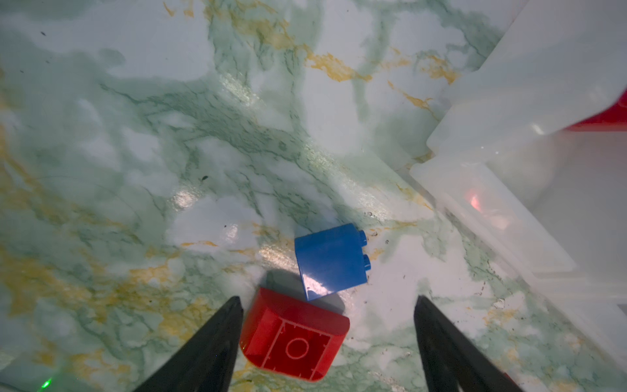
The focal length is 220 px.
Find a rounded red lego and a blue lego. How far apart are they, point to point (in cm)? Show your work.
Rounded red lego: at (294, 342), depth ≈ 12.8 cm
Blue lego: at (330, 263), depth ≈ 12.8 cm
Gap in the image plane ≈ 4.8 cm
Depth gap = 12.8 − 12.8 = 0.0 cm
Distance = √(gap in the image plane² + depth gap²) = √(4.8² + 0.0²) = 4.8 cm
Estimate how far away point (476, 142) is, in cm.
8.9
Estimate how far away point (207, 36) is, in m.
0.11
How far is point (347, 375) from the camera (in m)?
0.16
